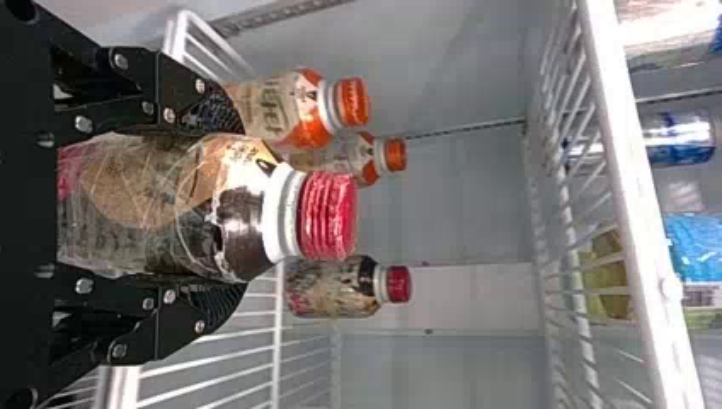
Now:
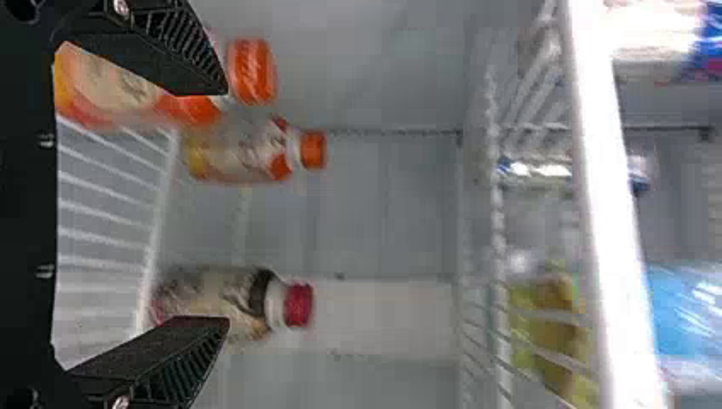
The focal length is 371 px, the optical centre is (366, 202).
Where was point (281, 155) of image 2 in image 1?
[371, 163]
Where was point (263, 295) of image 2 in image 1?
[369, 277]
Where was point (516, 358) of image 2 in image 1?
[590, 306]
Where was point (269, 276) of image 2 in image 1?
[373, 262]
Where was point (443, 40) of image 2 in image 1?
[498, 47]
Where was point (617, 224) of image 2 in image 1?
[636, 179]
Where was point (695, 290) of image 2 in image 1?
out of view
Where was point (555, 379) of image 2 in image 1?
[620, 309]
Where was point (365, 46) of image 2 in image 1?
[431, 63]
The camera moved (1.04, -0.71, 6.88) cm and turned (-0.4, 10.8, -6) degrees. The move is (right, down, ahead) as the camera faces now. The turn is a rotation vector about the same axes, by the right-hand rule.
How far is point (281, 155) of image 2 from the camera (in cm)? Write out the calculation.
Match in image 1: (371, 163)
Lens distortion: small
Without the rotation = (371, 163) rotated by (0.4, -10.8, 6) degrees = (305, 157)
Parallax in x = 305 - 281 = 24 px
Pixels from centre = 305 - 366 = -61 px
Depth = (focal length × move right - pixels from centre × move ahead) / parallax = (371 × 1.04 - (-61) × 6.88) / 24 = (385.84 - (-419.68)) / 24 = 805.52 / 24 = 33.6 cm
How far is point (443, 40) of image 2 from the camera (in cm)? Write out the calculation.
Match in image 1: (498, 47)
Lens distortion: small
Without the rotation = (498, 47) rotated by (0.4, -10.8, 6) degrees = (438, 62)
Parallax in y = 62 - 40 = 22 px
Pixels from centre = 62 - 202 = -140 px
Depth = (focal length × move down - pixels from centre × move ahead) / parallax = (371 × (-0.71) - (-140) × 6.88) / 22 = (-263.41 - (-963.2)) / 22 = 699.79 / 22 = 31.8 cm
